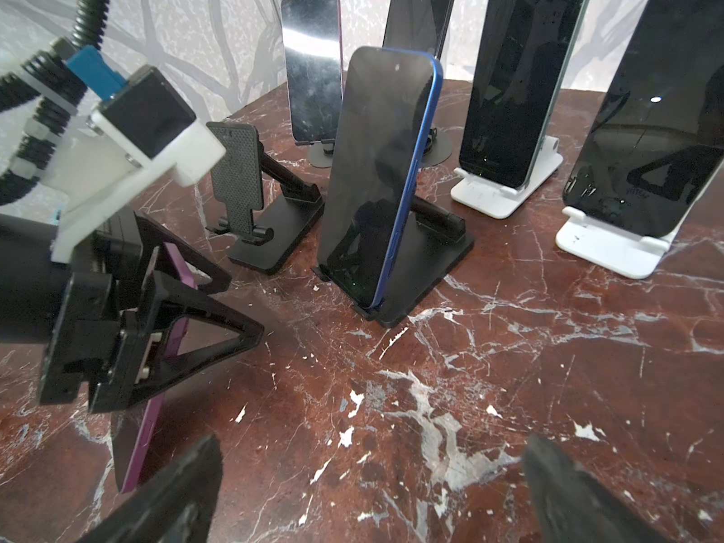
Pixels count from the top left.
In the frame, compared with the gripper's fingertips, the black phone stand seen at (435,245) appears higher.
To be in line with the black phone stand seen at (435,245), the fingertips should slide 5.7cm to the right.
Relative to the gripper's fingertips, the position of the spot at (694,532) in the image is lower.
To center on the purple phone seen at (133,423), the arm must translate left.
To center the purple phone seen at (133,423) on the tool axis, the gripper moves 15.2cm to the left and 7.9cm down.
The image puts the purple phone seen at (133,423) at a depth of 19.5cm.
